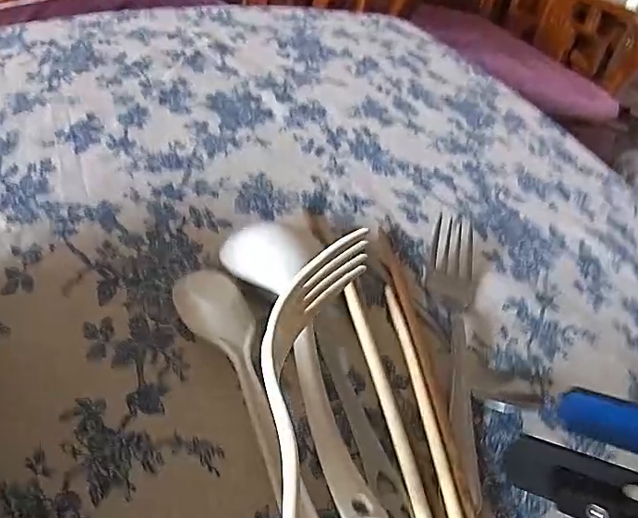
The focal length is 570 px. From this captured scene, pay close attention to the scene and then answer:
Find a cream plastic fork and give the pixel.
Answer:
(276, 388)

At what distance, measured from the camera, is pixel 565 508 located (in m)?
0.144

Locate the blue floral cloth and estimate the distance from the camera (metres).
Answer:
(126,91), 0.414 metres

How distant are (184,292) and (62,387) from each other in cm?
7.1

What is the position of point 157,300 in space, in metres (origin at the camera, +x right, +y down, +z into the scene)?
(-0.073, 0.017, 0.251)

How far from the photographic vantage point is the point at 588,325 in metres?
0.315

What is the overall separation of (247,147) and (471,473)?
25.2 centimetres

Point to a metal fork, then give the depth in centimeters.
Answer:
(455,267), 32.2 centimeters

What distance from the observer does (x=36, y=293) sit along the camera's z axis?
24.0 cm

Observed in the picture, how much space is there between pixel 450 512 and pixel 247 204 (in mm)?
201

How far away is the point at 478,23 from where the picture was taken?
1.360 meters

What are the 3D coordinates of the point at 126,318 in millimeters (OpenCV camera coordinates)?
(-85, 24, 240)

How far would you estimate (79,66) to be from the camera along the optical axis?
44.6 centimetres

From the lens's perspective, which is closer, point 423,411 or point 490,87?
point 423,411

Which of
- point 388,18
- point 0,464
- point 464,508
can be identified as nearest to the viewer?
point 0,464

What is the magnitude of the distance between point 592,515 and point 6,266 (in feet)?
0.876

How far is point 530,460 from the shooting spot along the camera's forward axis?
15.9 centimetres

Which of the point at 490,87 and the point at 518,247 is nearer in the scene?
the point at 518,247

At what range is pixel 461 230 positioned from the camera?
1.158 feet

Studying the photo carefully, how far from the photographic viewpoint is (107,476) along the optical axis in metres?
0.181
